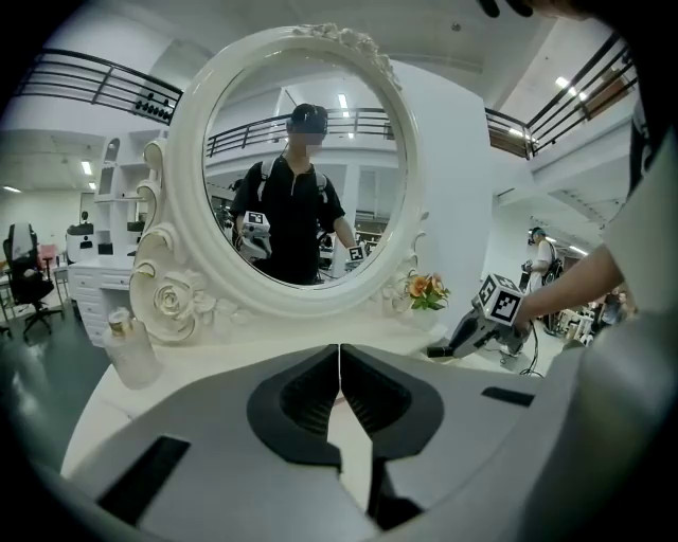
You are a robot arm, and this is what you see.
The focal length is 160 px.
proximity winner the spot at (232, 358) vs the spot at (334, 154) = the spot at (232, 358)
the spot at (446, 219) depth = 0.469 meters
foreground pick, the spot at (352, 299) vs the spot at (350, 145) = the spot at (352, 299)
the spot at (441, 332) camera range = 0.384 meters
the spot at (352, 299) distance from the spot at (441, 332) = 0.285 meters
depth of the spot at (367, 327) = 0.383 meters
